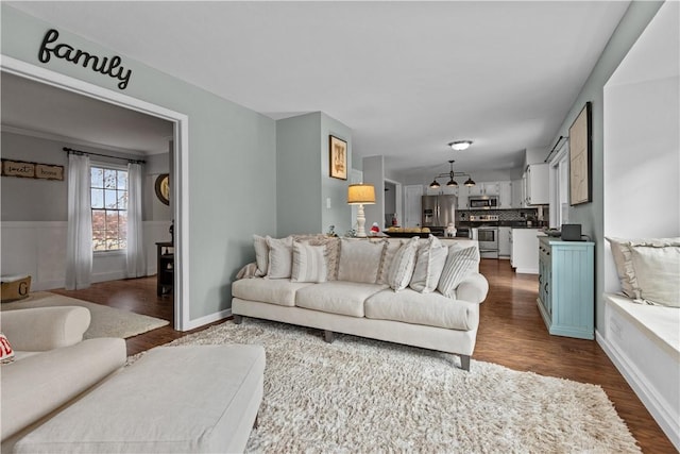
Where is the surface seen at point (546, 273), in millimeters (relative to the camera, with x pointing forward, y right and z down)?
(3309, 2120, 480)

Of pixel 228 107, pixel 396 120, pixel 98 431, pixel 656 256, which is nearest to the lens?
pixel 98 431

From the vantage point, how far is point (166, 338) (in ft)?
9.83

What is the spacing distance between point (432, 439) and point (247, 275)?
245 centimetres

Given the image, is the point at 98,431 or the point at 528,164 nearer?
the point at 98,431

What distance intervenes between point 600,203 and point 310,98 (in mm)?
2979

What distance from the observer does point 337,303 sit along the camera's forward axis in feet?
9.00

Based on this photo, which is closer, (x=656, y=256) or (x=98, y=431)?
(x=98, y=431)

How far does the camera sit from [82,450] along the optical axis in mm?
943

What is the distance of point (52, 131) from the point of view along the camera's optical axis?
5.07m

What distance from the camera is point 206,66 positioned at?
2.94 metres

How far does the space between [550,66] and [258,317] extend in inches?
143

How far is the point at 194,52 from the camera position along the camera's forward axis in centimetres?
270

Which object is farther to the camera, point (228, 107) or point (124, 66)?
point (228, 107)

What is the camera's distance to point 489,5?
2123 mm

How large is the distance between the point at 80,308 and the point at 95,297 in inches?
144

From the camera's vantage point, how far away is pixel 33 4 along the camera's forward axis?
2.11m

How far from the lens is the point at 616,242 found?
2395mm

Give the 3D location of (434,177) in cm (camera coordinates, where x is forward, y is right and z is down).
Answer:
(982, 286, -152)

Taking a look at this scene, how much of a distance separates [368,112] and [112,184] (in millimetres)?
5155

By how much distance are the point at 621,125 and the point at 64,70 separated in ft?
14.0

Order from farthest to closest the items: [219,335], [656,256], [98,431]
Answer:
[219,335]
[656,256]
[98,431]

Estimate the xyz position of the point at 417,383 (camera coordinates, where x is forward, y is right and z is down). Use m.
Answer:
(2.08, 0.50, 1.01)
